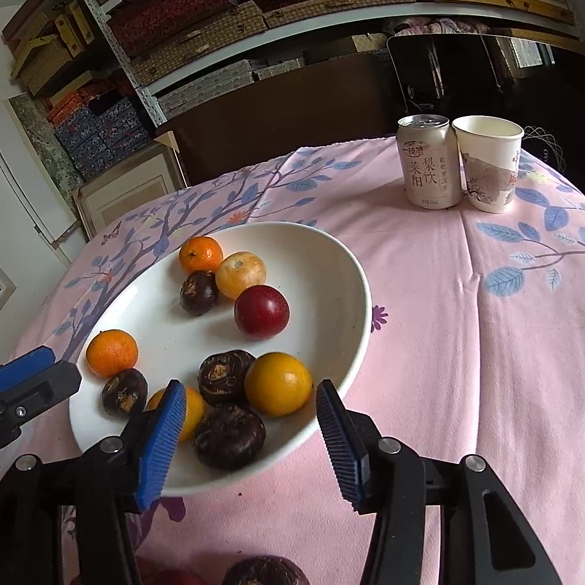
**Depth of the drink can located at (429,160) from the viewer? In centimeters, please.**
22.5 cm

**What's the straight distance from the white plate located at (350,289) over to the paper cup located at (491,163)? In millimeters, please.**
184 mm

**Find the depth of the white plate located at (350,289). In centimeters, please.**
20.1 cm

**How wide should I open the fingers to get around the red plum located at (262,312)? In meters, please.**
0.040 m

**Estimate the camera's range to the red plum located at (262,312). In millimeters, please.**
206 mm

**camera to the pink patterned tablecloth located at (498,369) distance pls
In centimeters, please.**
13.6 cm

